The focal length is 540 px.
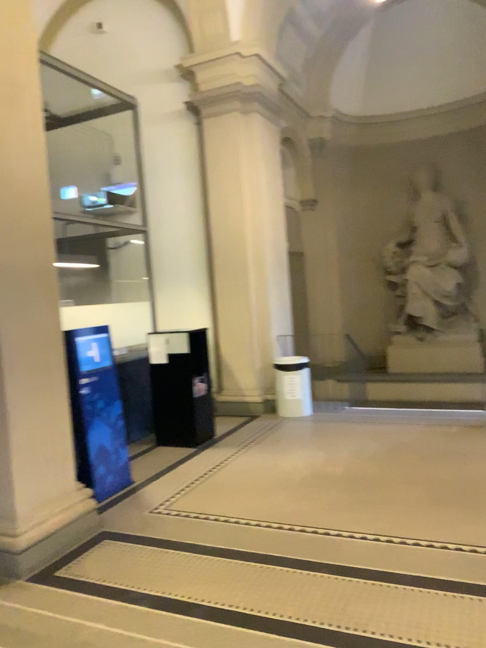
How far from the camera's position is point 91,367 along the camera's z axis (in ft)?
14.2

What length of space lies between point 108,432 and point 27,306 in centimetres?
145

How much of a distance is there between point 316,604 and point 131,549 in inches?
50.7

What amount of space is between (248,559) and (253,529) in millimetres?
398

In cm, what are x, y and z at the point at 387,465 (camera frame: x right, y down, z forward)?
(124, 127, 462)

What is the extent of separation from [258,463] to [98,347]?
178 centimetres

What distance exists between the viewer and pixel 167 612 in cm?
269

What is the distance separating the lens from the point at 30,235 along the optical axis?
11.6 feet

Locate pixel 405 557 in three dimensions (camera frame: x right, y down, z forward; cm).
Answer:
(93, 137, 309)

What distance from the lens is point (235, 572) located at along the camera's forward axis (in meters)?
3.03

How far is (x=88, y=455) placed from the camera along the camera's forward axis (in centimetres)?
440

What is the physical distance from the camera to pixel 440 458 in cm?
474

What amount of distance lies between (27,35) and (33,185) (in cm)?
97

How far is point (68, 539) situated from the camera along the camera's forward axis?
3.56 m

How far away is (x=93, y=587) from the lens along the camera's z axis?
2.97 m

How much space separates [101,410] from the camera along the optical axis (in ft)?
14.6

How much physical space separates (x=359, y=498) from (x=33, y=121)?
135 inches

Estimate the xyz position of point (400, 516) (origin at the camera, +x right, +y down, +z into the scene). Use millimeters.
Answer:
(1058, 1336, 3619)
